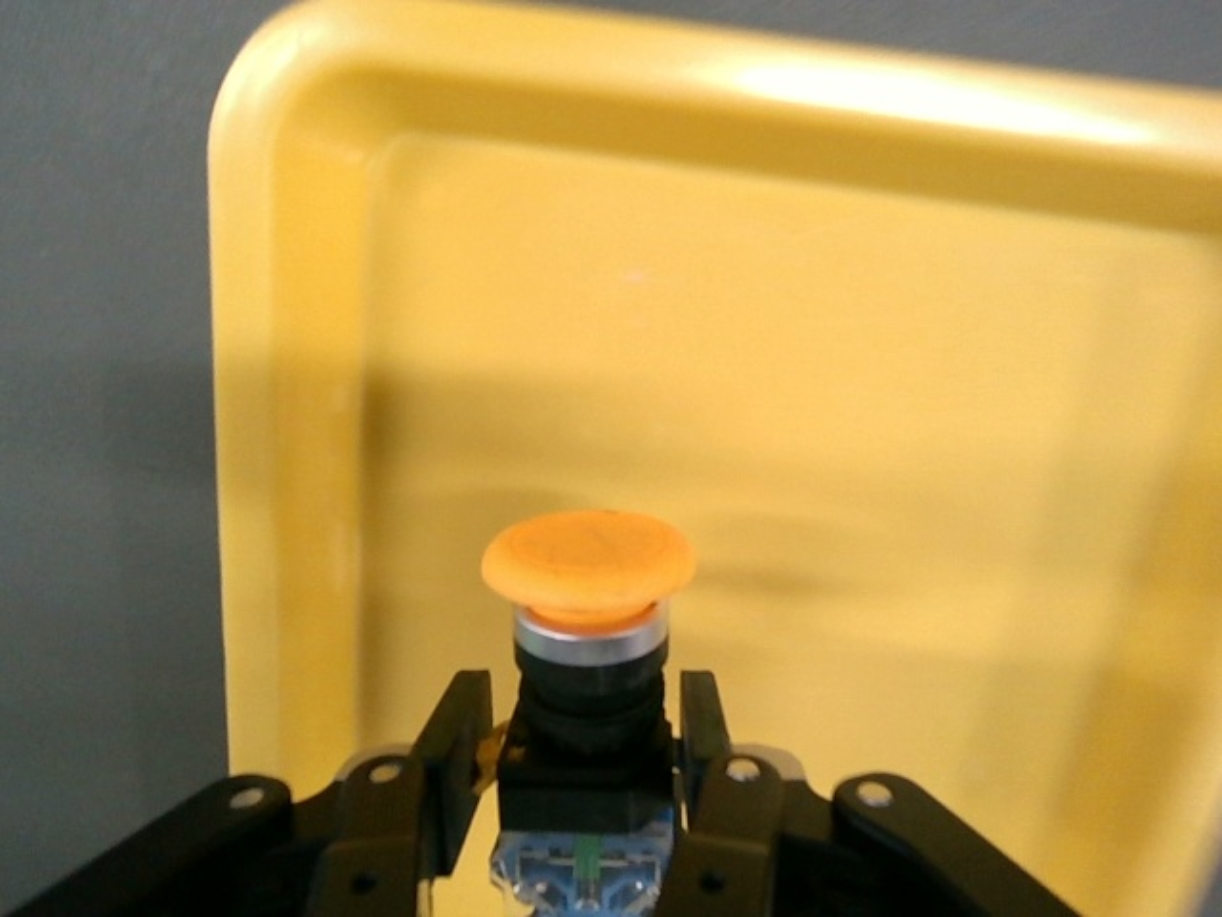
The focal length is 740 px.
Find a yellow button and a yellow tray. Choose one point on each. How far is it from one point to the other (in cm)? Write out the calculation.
Yellow button: at (592, 568), depth ≈ 13.3 cm
Yellow tray: at (867, 316), depth ≈ 18.9 cm
Difference across the image ≈ 8.9 cm
Depth difference = 18.9 − 13.3 = 5.6 cm
Total distance = √(difference across the image² + depth difference²) = √(8.9² + 5.6²) = 10.5 cm
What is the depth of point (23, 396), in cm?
20.8
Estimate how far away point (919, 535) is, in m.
0.204
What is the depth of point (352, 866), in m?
0.088
